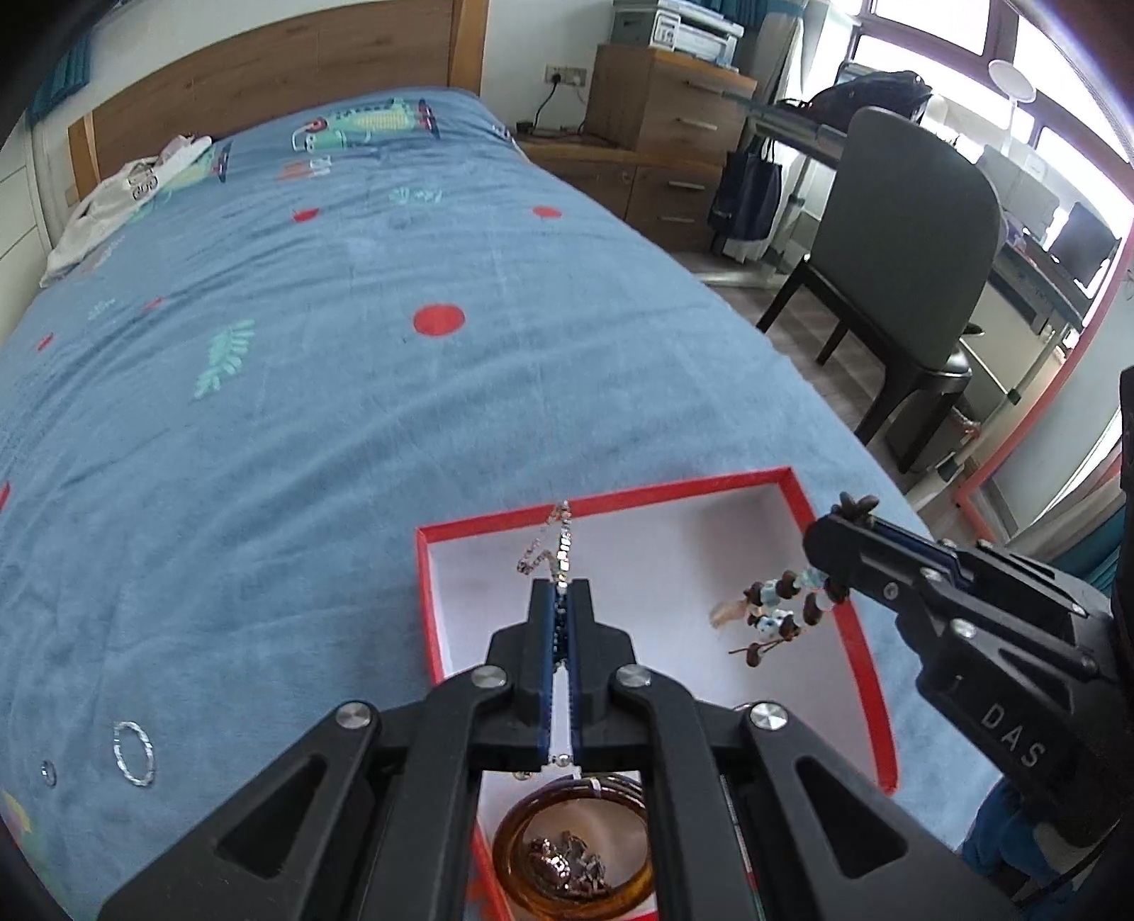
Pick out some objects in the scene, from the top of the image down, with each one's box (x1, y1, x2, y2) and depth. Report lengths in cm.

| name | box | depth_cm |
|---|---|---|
| black bag | [708, 136, 782, 242] | 119.7 |
| wooden drawer cabinet | [532, 156, 635, 218] | 125.8 |
| wooden drawer cabinet | [627, 166, 720, 251] | 140.0 |
| white box with red rim | [417, 468, 897, 921] | 22.8 |

